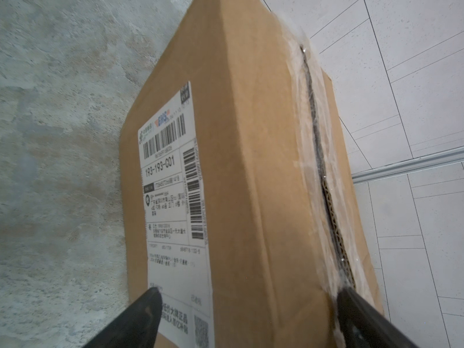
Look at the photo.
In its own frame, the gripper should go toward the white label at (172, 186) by 0.043m to the left and 0.036m up.
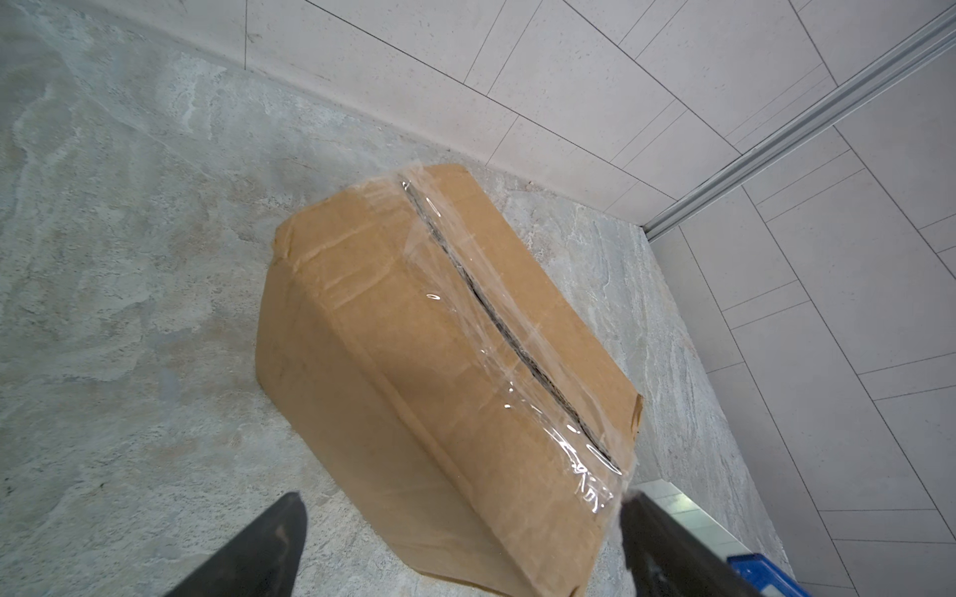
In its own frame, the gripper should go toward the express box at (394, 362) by 0.025m to the left and 0.016m up.
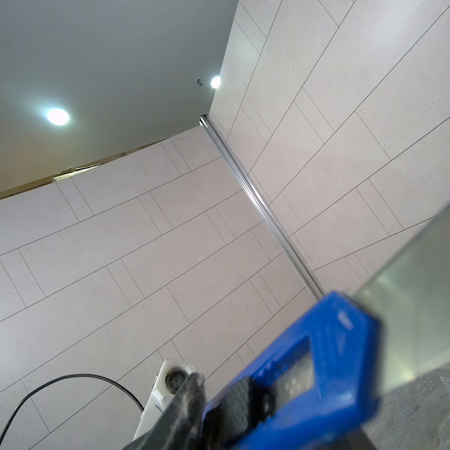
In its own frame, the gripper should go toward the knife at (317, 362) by 0.015m to the right and 0.043m up.
